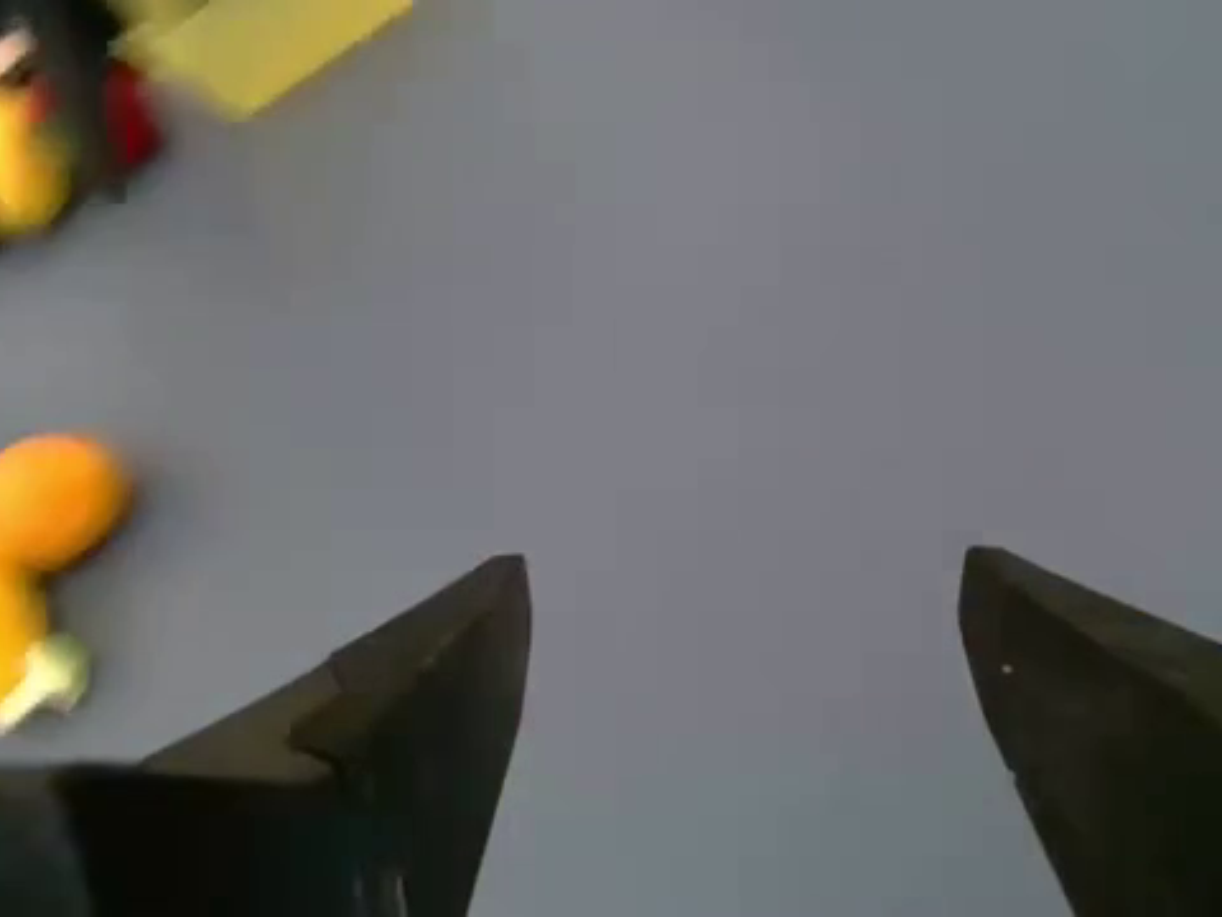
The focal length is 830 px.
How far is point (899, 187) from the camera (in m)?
0.318
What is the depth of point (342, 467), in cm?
36.9
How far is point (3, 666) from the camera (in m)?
0.356
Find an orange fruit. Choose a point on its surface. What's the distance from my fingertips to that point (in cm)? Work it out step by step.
Where the fingertips would meet: at (735, 599), depth ~ 10.9 cm
Orange fruit: at (42, 500), depth ~ 36.6 cm
Ahead = object depth - fingertip depth = 36.6 - 10.9 = 25.7 cm
Right of the fingertips ~ -28.4 cm
Down from the fingertips ~ 0.1 cm
Total distance = sqrt(ahead**2 + right**2 + down**2) = sqrt(25.7**2 + (-28.4)**2 + 0.1**2) = 38.3 cm
